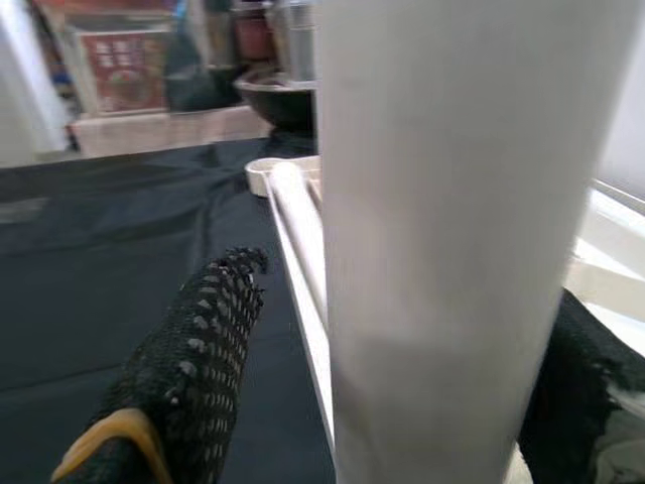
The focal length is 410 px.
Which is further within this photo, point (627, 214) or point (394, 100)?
point (627, 214)

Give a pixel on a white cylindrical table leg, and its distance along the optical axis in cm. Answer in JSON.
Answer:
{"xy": [443, 212], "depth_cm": 5.2}

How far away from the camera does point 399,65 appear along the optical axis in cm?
4.9

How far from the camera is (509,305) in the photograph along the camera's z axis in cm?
5.5

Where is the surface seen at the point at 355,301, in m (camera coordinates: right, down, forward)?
(0.004, 0.009, 0.061)

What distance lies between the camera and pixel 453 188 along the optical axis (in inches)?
2.04

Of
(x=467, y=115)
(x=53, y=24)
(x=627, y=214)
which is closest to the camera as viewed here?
(x=467, y=115)

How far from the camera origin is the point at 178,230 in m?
0.474

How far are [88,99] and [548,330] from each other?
45.62 inches

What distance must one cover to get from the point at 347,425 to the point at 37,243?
1.685 feet

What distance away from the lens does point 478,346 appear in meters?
0.056

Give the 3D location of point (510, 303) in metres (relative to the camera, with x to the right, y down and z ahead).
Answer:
(0.024, 0.008, 0.054)

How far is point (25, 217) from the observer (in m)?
0.528

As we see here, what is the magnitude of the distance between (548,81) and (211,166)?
0.669 m

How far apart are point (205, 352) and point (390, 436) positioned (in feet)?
0.108

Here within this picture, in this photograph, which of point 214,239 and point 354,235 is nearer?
point 354,235

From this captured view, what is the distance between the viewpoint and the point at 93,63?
0.944 m

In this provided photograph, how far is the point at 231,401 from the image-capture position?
69 millimetres
